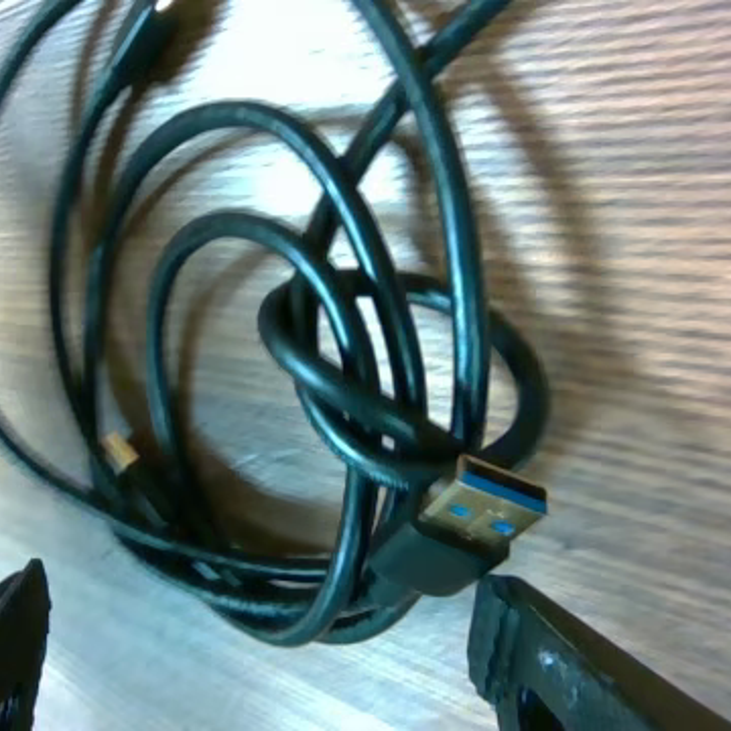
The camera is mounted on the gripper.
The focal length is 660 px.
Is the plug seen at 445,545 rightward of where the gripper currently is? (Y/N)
Y
